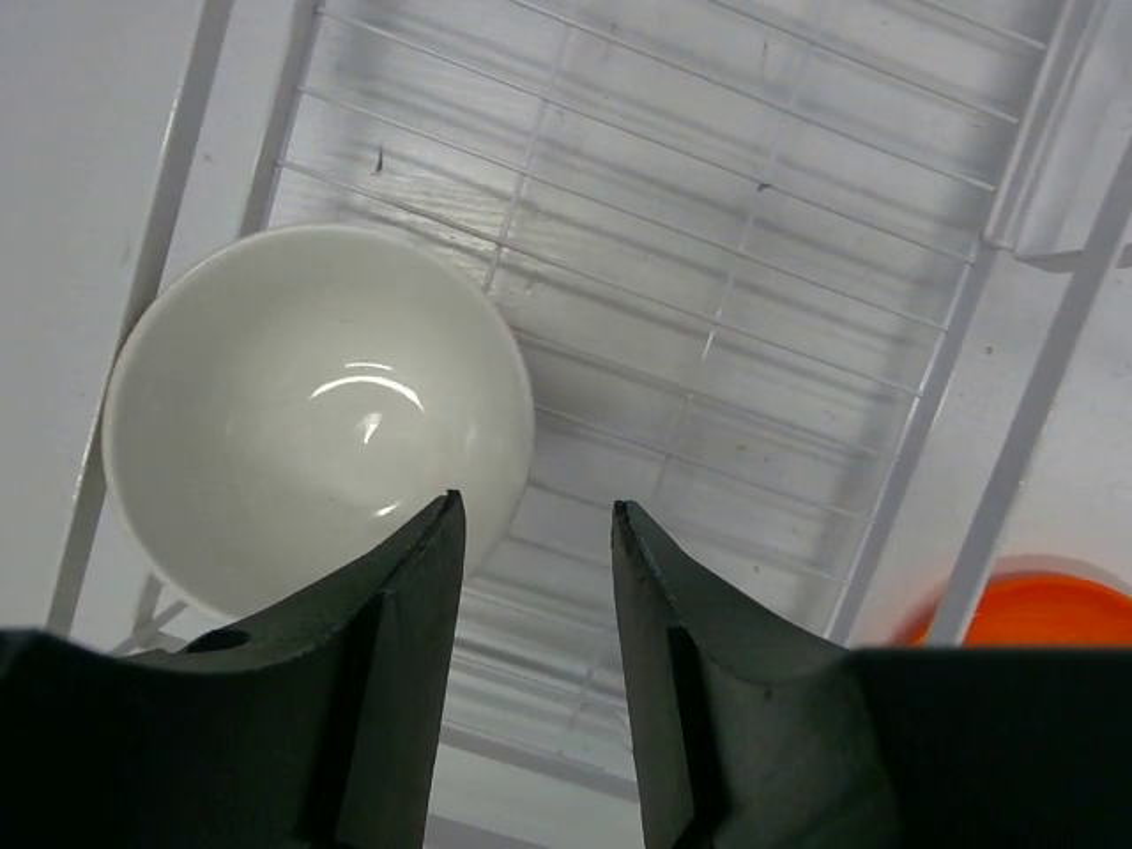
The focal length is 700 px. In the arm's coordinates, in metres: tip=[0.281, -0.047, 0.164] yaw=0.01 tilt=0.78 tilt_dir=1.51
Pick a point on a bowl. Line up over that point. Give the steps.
Bowl: pixel (386, 388)
Going straight down, the gripper lands at: (527, 433)
Gap right in the image ≈ -0.051 m
Gap up in the image ≈ 0.022 m
Image right, in the arm's axes = (cos(yaw), sin(yaw)) = (cos(0.01), sin(0.01)) = (1.000, 0.010)
Image up, in the arm's axes = (-sin(yaw), cos(yaw)) = (-0.010, 1.000)
Move = gap right × image right + gap up × image up = -0.051 × (1.000, 0.010) + 0.022 × (-0.010, 1.000) = (-0.051, 0.021) m
Goal = tip + move = (0.281, -0.047) + (-0.051, 0.021) = (0.230, -0.026) m
Distance to move = √((-0.051)² + 0.021²) = 0.055 m
Already lined up (within 0.02 m)? 0.055 ≥ 0.02, so no
